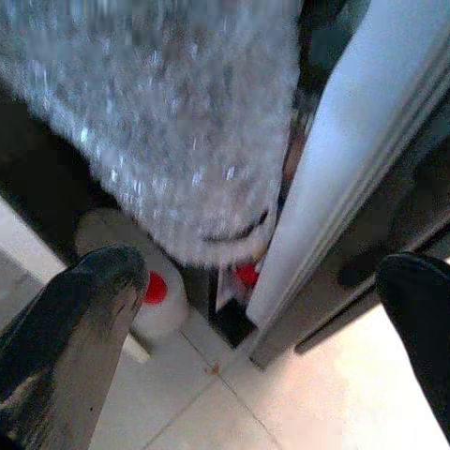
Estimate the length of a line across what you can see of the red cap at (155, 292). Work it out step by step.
True size ~ 4.2 cm
Edges: (153, 304), (160, 276)
Size in pixels = sqrt((160 - 153)**2 + (304 - 276)**2) = 29 px
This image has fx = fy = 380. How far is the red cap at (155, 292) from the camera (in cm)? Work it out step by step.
Depth = focal length * true size / size in pixels = 380 * 4.2 / 29 = 55.0 cm
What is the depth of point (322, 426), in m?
0.677
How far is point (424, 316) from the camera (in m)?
0.085
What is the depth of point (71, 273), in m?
0.077
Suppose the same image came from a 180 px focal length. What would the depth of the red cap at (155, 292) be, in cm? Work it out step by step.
Depth = focal length * true size / size in pixels = 180 * 4.2 / 29 = 26.1 cm
